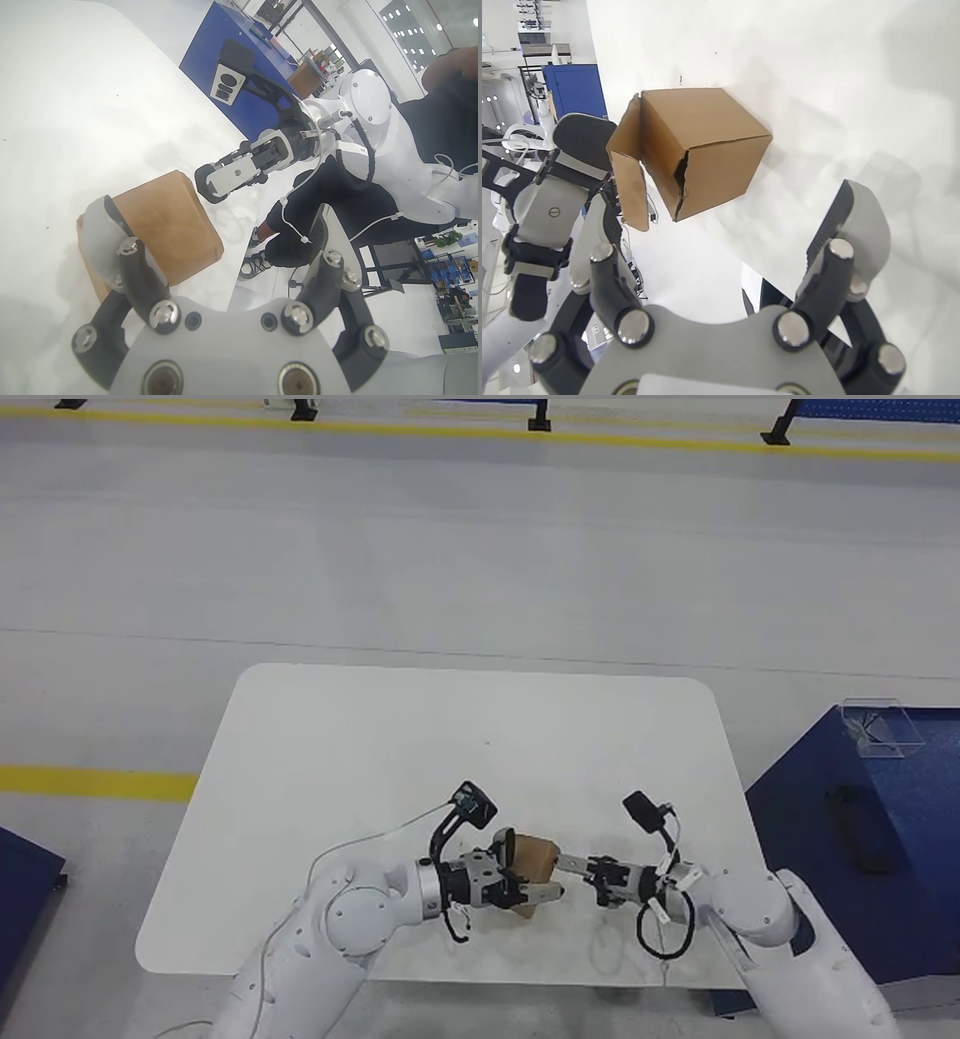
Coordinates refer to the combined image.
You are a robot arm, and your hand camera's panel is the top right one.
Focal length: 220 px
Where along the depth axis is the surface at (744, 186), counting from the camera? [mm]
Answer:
216
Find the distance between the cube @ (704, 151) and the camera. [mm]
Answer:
146
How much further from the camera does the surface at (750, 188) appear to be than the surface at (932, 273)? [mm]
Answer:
96
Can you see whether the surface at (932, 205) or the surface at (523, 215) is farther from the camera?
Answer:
surface at (523, 215)
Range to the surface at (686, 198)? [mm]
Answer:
167
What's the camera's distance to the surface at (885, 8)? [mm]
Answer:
102
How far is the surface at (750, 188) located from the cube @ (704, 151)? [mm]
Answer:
90
